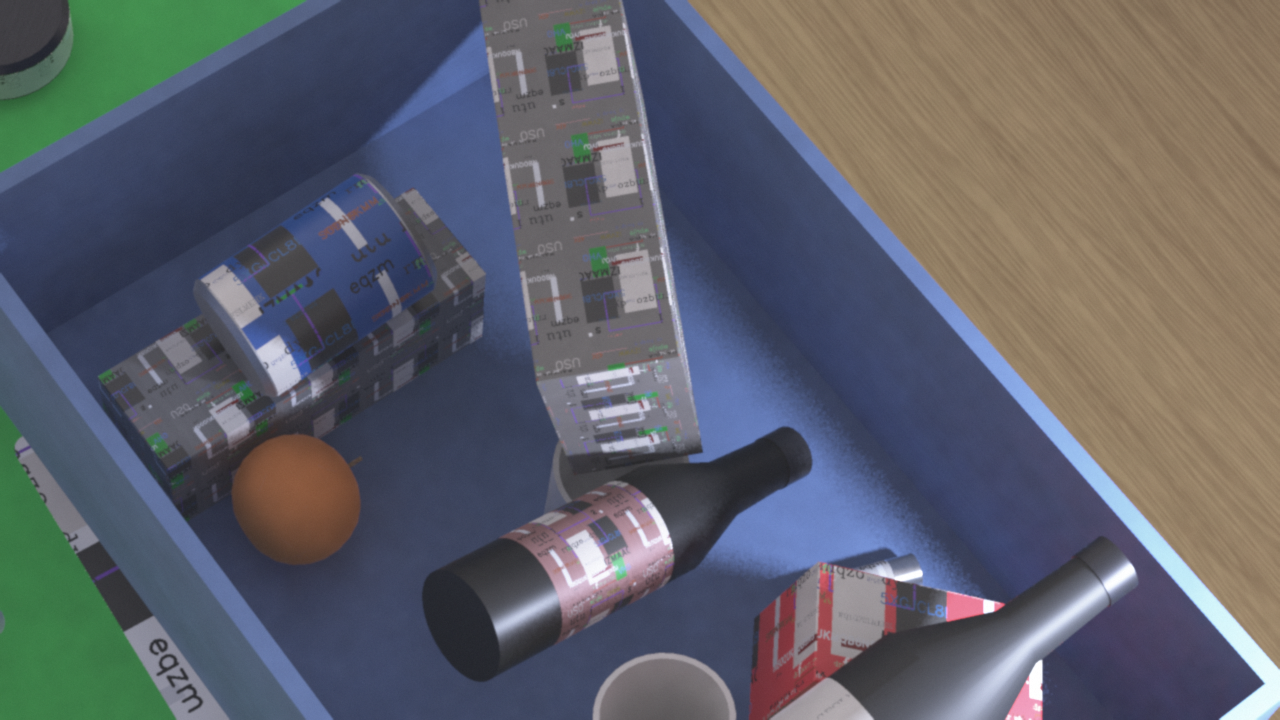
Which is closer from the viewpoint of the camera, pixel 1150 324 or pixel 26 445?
pixel 26 445

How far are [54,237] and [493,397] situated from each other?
262 millimetres

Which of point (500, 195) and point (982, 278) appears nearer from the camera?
point (500, 195)

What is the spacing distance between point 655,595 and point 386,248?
0.251m

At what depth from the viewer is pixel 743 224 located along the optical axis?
1.588 metres

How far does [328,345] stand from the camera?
57.22 inches

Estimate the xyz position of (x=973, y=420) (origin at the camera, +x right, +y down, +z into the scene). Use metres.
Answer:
(0.176, 0.032, 1.480)

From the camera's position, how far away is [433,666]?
4.950 feet

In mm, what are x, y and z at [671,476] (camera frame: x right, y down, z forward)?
(16, 60, 1430)

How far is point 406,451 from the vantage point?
1.564 metres

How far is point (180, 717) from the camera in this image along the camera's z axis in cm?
148.5

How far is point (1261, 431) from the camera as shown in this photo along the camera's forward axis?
245.9 centimetres

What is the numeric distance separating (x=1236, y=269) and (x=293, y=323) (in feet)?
4.302

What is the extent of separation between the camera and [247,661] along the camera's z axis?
4.454 ft

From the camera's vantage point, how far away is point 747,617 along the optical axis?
1540mm

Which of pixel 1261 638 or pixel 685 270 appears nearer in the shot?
pixel 685 270

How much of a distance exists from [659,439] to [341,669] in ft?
0.715
